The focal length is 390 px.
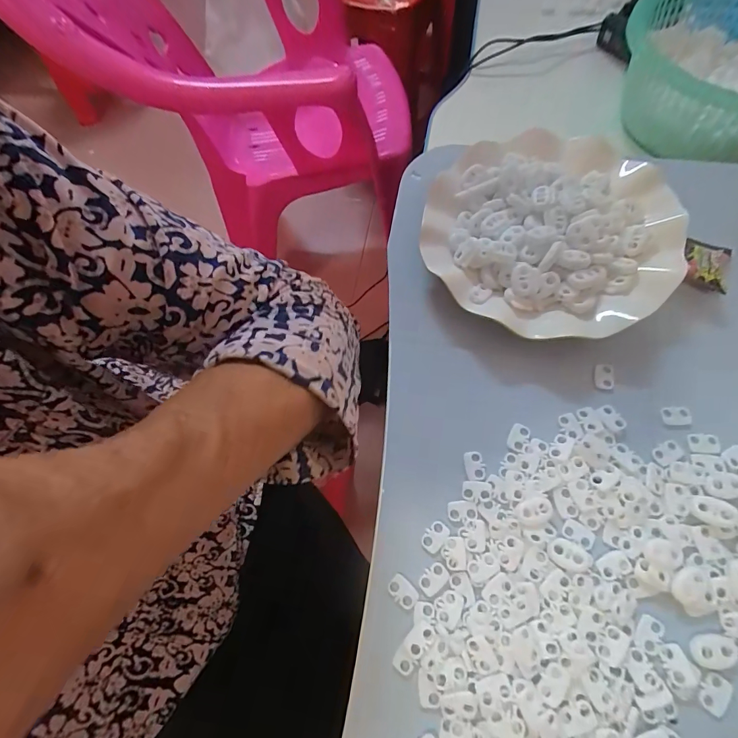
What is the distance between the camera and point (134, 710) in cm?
26.7

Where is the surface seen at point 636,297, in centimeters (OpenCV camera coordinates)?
(18.9, -5.0, 27.4)

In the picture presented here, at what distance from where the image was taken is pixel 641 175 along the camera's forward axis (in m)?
0.300

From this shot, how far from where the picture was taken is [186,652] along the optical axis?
29.7 centimetres

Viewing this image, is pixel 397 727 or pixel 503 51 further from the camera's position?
pixel 503 51

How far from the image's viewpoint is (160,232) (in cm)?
17.7

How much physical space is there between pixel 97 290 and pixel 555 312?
272 mm

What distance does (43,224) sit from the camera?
0.482ft

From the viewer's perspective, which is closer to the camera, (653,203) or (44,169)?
(44,169)

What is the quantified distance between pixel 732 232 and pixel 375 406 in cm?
85.1

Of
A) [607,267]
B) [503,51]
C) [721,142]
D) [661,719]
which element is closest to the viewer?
[661,719]

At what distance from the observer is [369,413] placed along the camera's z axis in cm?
107.3

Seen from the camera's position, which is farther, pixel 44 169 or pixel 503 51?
pixel 503 51

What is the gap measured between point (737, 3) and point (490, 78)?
0.864 ft

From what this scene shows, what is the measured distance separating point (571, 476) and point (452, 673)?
0.430 feet

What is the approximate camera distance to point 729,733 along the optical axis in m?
0.196

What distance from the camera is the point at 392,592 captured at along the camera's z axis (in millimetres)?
230

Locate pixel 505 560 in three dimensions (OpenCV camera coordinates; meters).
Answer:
(0.080, 0.113, 0.229)

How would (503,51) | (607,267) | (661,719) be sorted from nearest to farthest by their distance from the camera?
1. (661,719)
2. (607,267)
3. (503,51)

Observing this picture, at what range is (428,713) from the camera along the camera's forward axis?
206 millimetres

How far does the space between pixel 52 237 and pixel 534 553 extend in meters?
0.282

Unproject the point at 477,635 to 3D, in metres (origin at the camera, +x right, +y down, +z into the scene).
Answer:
(0.060, 0.146, 0.213)

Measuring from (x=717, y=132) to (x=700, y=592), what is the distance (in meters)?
0.402
